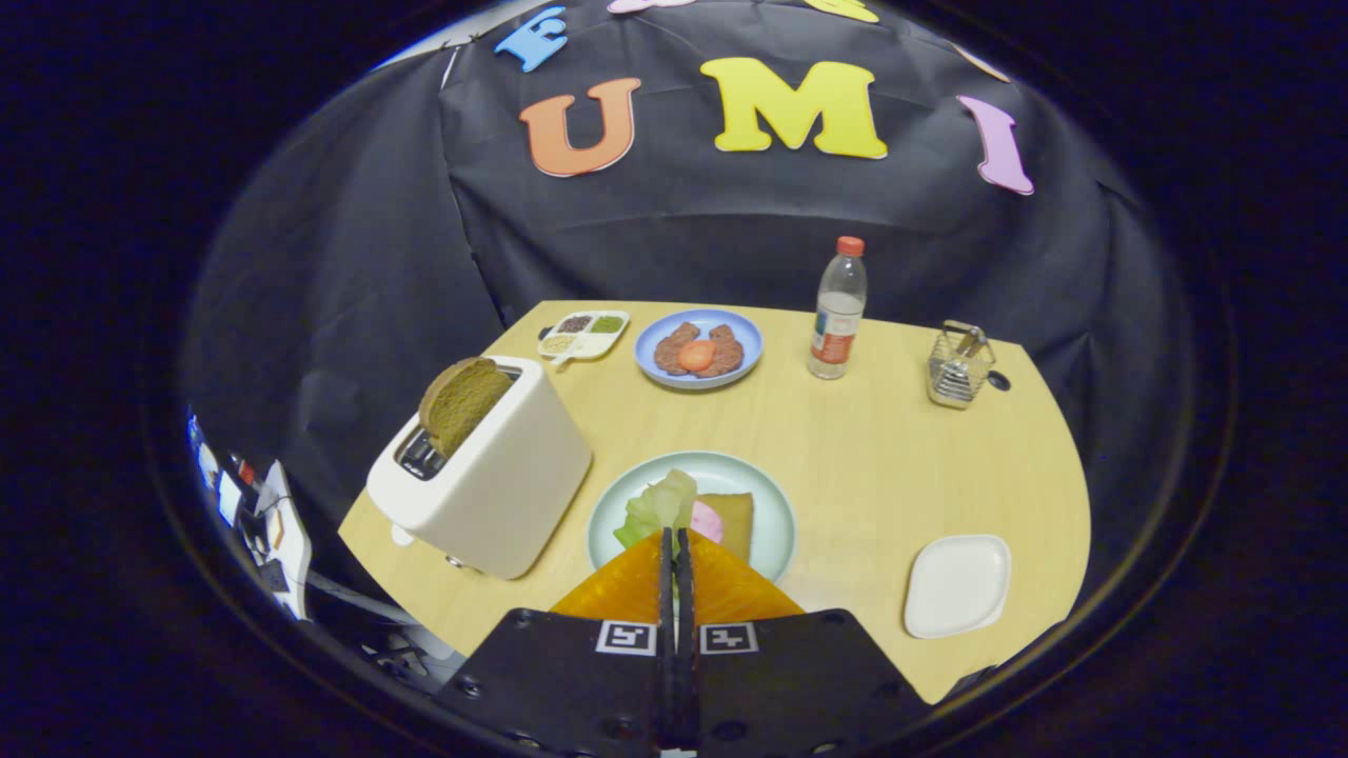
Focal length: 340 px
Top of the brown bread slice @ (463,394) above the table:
8.5 inches
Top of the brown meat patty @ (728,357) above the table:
0.9 inches
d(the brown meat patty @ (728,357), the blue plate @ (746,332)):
3.3 inches
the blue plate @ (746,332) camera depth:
22.3 inches
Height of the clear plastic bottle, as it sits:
9.1 inches
